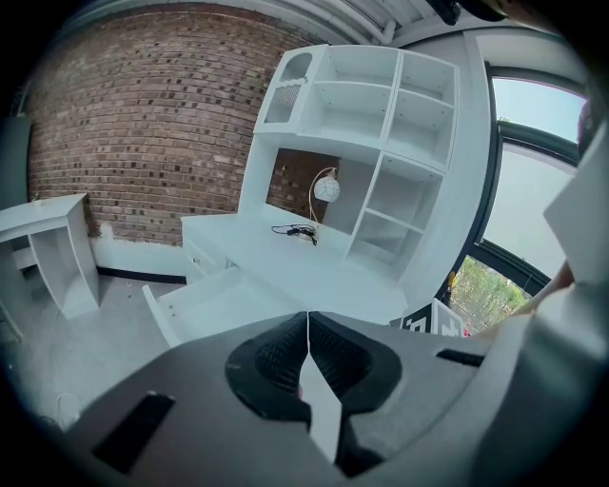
Depth-wise, which is further back, the surface at column 312, row 175 or the surface at column 248, row 184?
[A] the surface at column 312, row 175
[B] the surface at column 248, row 184
Answer: A
Check whether the surface at column 207, row 255 lies at a greater depth than the surface at column 264, row 213.
[A] No
[B] Yes
Answer: A
What's the camera's distance to the surface at column 234, row 232?
[A] 95 centimetres
[B] 60 centimetres
Answer: B
what depth is the surface at column 171, row 253 at
[A] 96 centimetres
[B] 68 centimetres
Answer: A
Is the camera more than 130 centimetres away from the surface at column 202, row 173?
[A] Yes
[B] No
Answer: B
The surface at column 248, row 184 is how far from the surface at column 312, row 175?
[A] 64 centimetres
[B] 140 centimetres
[C] 29 centimetres
Answer: A
